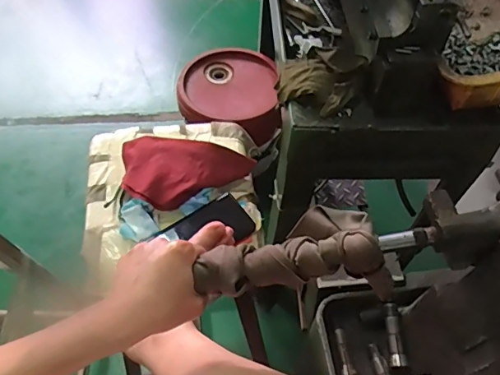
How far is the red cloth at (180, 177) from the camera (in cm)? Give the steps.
Opposite edges: (121, 152), (255, 164)
True span ≈ 20.5 cm
Apparent span = √((255 - 121)² + (164 - 152)²) = 135 px
Focal length ≈ 470 px
Depth = focal length × true span / apparent span = 470 × 20.5 / 135 = 71.4 cm
